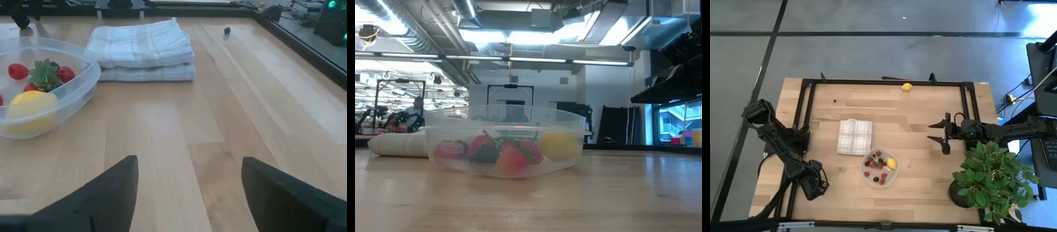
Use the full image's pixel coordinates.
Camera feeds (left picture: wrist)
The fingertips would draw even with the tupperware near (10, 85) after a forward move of 253 mm.
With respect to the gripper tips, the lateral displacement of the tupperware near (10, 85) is 235 mm left.
